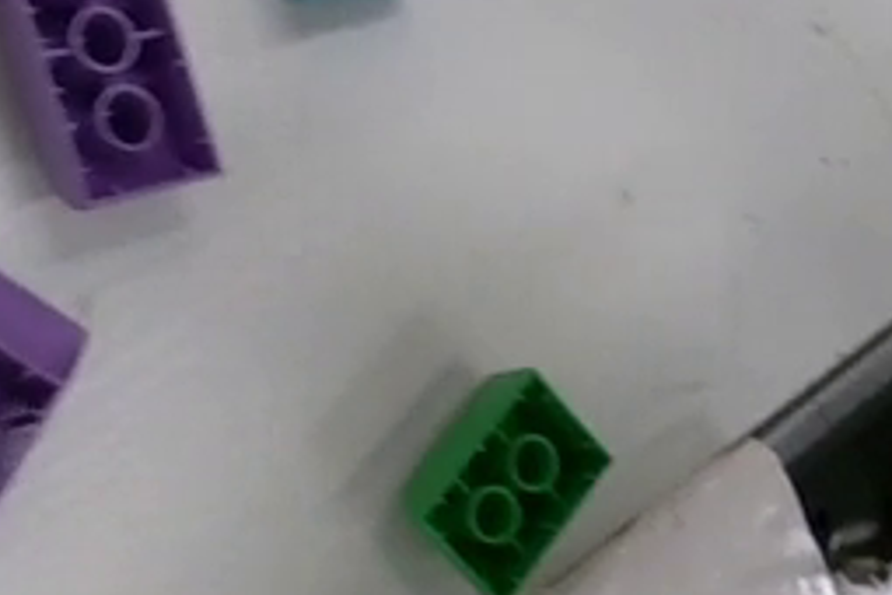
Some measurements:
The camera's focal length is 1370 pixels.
**Question:** Is a rightward move in the image the correct choice for getting from the long purple brick at (103, 36) to the loose green brick at (512, 481)?
(A) yes
(B) no
**Answer:** A

**Question:** If the loose green brick at (512, 481) should be pushed away from the long purple brick at (103, 36), do the fingers go on its right or left side in the camera image?
(A) right
(B) left
**Answer:** B

